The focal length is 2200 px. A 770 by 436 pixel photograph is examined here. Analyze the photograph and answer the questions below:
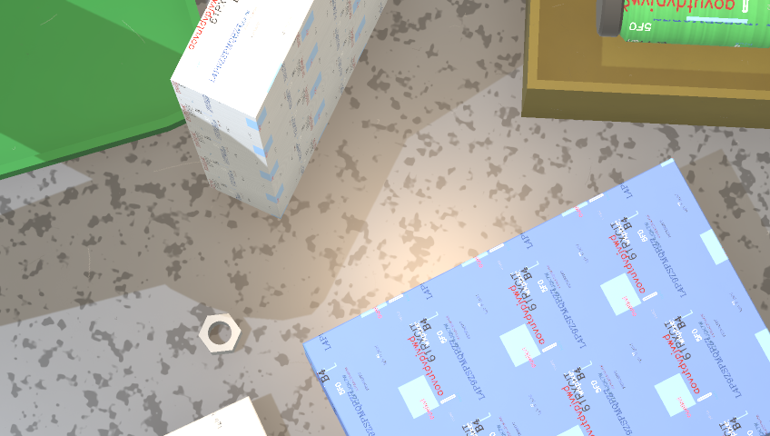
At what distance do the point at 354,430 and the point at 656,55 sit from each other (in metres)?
0.350

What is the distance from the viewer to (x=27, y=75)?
5.122ft

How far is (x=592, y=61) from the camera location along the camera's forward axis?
1561 millimetres

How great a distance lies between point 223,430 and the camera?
58.30 inches

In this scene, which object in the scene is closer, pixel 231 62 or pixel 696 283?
pixel 231 62

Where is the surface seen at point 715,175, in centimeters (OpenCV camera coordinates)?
(23.2, -3.0, 154.5)

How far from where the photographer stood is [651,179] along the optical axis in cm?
149.0

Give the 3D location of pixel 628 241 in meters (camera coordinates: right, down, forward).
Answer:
(0.164, 0.016, 1.481)

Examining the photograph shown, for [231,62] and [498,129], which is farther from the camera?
[498,129]

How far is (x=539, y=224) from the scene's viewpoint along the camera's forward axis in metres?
1.484

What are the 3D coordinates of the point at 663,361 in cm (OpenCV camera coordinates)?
(18.5, 9.5, 146.3)

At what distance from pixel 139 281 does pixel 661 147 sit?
37.9cm

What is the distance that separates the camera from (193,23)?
5.112ft

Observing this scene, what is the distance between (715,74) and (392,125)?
9.12 inches

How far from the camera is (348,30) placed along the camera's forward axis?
146.0cm

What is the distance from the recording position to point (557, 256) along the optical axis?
4.851 ft

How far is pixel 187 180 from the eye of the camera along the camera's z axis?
1.547m

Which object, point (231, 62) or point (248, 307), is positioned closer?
point (231, 62)

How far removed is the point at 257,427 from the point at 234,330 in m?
0.072

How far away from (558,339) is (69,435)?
343 mm

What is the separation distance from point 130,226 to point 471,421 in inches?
11.11
